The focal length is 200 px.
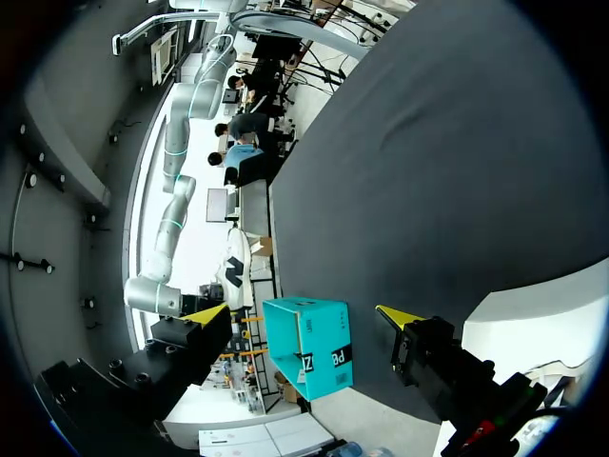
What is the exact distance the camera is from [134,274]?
218.9 cm

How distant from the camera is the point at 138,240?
8.332ft

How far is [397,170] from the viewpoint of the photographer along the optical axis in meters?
0.385

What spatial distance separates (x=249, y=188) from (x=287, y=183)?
9.177ft

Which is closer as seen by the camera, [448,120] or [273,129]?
[448,120]

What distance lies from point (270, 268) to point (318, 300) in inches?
110.49

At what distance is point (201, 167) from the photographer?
326.4 centimetres

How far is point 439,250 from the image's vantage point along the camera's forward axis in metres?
0.300

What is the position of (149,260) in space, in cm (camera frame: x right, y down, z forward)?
(-50.7, 9.0, 52.3)

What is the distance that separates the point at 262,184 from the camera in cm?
371.5

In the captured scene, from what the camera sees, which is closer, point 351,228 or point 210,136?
point 351,228

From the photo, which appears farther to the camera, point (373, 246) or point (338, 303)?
point (338, 303)

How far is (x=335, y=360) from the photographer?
48.7cm

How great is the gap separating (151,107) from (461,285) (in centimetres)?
477.8

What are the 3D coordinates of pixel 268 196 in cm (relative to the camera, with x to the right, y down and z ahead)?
(-63.5, -69.0, 369.8)

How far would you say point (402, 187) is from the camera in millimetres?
377

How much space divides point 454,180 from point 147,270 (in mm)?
822
